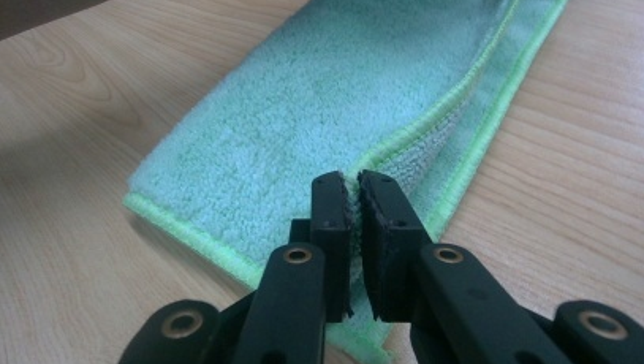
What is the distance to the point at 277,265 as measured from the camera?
0.219 ft

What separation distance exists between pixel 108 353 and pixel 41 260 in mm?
58

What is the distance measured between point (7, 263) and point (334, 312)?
15.0cm

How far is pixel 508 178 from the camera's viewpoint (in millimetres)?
132

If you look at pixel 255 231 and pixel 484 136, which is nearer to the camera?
pixel 255 231

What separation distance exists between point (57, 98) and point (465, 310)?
26.0 cm

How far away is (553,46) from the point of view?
175 millimetres

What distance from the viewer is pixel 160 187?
4.72 inches

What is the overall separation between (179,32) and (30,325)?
0.202 metres

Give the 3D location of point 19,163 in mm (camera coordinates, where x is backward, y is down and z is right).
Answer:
(-182, -10, -162)

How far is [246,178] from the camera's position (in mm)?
114

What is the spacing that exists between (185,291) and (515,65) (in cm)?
17.6

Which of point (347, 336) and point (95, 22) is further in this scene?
point (95, 22)

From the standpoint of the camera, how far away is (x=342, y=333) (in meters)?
0.084

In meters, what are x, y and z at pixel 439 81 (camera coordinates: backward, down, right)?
(-0.156, -0.046, 0.053)

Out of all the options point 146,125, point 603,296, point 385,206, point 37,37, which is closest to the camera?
point 385,206

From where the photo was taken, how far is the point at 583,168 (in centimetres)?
13.0

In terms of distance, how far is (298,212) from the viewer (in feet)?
0.340

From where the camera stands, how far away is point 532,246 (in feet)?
0.376

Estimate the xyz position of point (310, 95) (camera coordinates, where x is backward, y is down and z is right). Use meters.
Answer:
(-0.146, -0.037, -0.005)

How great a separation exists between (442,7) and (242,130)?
0.433 ft

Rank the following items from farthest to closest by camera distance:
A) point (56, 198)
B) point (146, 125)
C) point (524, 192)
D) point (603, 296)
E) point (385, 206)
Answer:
point (146, 125)
point (56, 198)
point (524, 192)
point (603, 296)
point (385, 206)

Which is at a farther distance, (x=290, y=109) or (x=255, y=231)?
(x=290, y=109)
